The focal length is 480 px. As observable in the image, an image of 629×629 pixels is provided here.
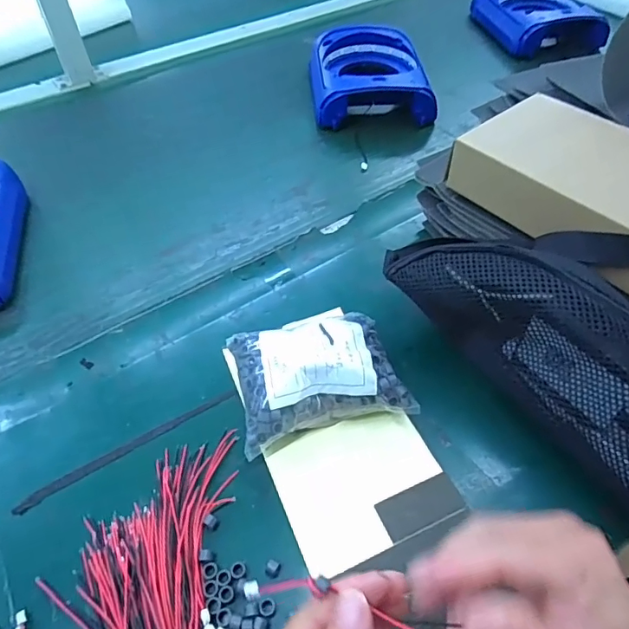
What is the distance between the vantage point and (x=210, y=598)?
31.3 centimetres

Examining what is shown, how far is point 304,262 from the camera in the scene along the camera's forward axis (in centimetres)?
52.2

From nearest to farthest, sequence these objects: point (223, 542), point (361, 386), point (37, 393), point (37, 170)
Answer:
1. point (223, 542)
2. point (361, 386)
3. point (37, 393)
4. point (37, 170)

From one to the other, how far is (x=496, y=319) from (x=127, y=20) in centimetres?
88.4

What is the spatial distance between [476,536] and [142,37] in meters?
1.372

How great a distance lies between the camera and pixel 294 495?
358 mm

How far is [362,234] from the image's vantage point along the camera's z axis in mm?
548

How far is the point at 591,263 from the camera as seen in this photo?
378mm

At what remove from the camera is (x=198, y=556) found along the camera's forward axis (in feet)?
1.084

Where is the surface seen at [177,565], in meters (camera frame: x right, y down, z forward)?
(-0.093, 0.169, 0.325)

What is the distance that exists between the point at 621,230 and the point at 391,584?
0.304 meters

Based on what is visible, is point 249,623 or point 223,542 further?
point 223,542

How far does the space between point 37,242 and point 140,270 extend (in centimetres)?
13.2

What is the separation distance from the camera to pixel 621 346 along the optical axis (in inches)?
12.17

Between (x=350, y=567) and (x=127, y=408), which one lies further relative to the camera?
(x=127, y=408)

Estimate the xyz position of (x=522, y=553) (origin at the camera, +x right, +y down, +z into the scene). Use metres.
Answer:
(0.094, 0.108, 0.218)

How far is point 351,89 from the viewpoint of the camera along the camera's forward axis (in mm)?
652

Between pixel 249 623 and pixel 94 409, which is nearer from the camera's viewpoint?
pixel 249 623

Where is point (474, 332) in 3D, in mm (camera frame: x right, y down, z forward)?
(130, 14, 393)

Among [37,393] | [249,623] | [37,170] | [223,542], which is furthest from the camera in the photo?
[37,170]

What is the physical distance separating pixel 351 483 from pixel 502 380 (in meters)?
0.145

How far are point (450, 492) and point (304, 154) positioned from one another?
18.96 inches

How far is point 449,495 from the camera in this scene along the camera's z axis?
1.169 feet
